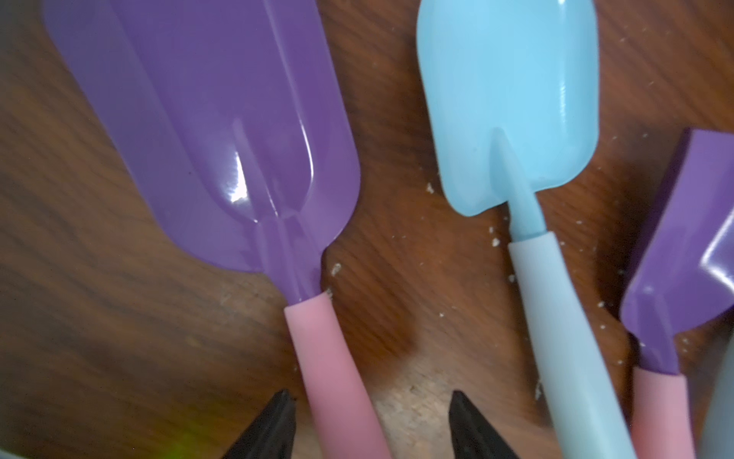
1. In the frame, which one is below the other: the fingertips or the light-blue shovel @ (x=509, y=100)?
the fingertips
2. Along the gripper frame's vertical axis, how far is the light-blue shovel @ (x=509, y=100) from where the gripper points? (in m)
0.088 m up
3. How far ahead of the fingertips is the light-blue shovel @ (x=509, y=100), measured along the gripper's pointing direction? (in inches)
approximately 2.3 in
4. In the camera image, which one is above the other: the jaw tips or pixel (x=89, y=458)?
the jaw tips
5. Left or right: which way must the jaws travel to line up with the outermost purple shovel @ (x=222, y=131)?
left
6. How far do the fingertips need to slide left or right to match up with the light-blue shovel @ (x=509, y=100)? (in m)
0.060 m to the right
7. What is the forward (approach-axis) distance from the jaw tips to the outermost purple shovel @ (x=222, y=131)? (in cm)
approximately 3.5 cm
